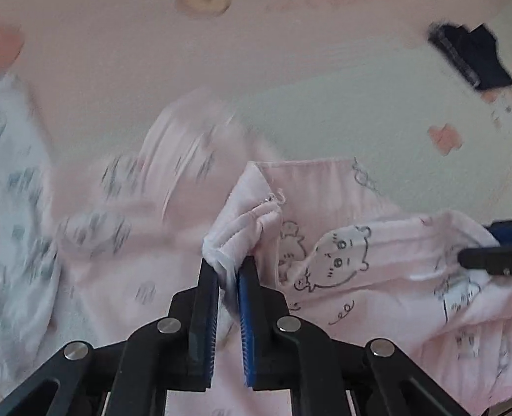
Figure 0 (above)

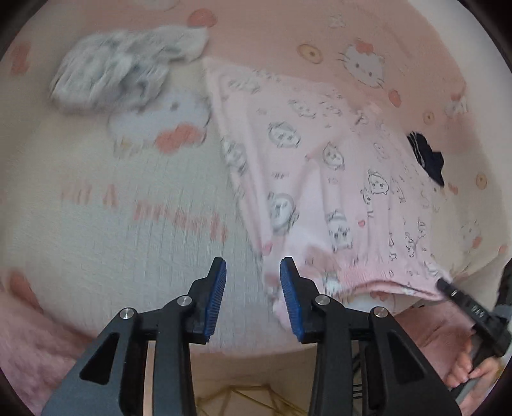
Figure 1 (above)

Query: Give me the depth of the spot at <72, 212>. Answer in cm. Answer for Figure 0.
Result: 18cm.
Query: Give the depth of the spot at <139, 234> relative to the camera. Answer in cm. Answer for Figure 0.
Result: 20cm.
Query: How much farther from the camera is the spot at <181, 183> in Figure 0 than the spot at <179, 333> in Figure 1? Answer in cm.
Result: 16cm.
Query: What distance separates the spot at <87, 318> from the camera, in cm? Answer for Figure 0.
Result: 16cm.
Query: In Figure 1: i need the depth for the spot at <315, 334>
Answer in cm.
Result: 6cm.
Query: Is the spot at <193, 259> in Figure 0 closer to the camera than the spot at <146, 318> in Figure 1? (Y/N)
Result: N.
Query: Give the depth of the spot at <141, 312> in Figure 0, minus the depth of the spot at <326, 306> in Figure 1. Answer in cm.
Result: 10cm.
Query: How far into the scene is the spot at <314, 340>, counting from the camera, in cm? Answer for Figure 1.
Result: 6cm.
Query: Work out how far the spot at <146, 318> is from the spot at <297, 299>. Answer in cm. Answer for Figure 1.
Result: 7cm.
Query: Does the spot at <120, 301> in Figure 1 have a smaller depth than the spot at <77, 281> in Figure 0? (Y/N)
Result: Y.
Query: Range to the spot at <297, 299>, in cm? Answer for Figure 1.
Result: 8cm.
